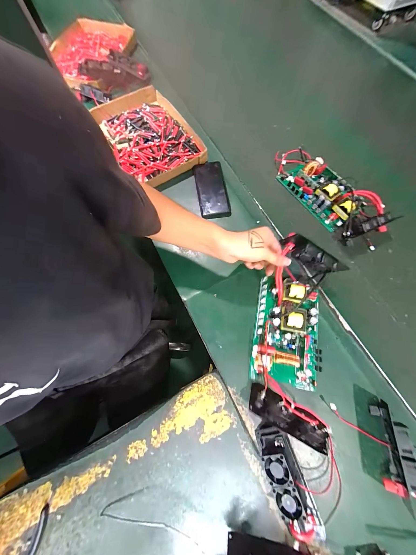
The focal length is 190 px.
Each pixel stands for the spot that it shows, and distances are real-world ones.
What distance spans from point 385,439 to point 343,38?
158.0 cm

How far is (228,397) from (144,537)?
238mm

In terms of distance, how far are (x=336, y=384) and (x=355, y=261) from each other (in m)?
0.284

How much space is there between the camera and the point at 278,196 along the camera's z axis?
2.049ft

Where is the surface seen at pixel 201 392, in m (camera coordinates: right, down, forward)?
(-0.012, 0.220, 0.369)

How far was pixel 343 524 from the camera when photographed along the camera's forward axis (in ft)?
1.030

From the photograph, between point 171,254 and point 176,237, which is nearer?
point 176,237

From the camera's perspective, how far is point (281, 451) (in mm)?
314

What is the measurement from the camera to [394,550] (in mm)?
303

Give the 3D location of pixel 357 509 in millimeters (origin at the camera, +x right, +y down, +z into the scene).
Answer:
(248, 386, 321)

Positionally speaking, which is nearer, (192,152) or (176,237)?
(176,237)

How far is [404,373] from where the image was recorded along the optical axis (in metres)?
0.389

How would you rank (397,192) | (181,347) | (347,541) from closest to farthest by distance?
1. (347,541)
2. (397,192)
3. (181,347)

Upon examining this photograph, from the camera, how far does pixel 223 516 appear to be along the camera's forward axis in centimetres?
31.7

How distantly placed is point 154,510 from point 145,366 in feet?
0.778

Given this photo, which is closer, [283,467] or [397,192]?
[283,467]

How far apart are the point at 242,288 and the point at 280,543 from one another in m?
0.416

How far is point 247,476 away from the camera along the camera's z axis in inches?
12.95

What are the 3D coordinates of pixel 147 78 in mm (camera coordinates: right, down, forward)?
(-202, -661, 642)

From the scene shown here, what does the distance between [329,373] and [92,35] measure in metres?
1.305

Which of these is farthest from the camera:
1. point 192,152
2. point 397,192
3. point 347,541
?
point 397,192

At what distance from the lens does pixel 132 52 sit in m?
0.738

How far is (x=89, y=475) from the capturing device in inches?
13.07
